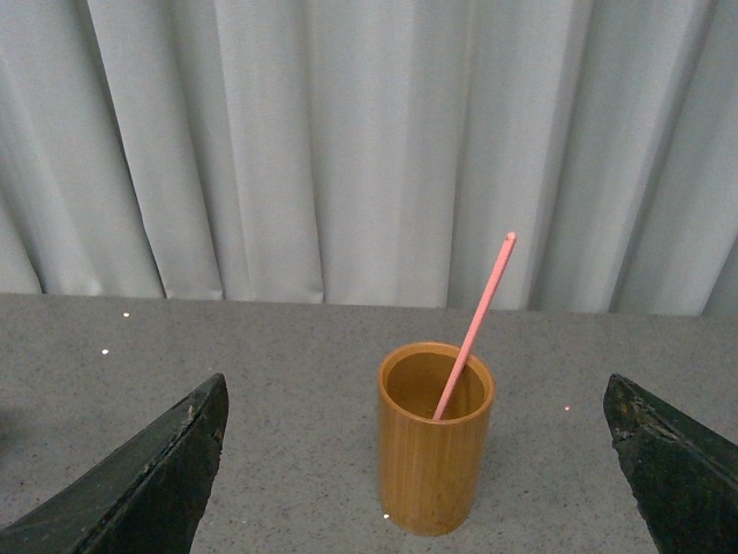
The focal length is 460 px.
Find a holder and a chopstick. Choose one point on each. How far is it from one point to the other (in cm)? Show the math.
Holder: pixel (437, 463), depth ≈ 31.1 cm
Chopstick: pixel (473, 327), depth ≈ 33.1 cm
Difference in the image plane ≈ 9.5 cm
Depth difference = 33.1 - 31.1 = 2.0 cm
Distance = sqrt(difference in the image plane^2 + depth difference^2) = sqrt(9.5^2 + 2.0^2) = 9.7 cm
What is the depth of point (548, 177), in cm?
54.4
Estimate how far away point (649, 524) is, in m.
0.087
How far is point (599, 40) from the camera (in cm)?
49.7
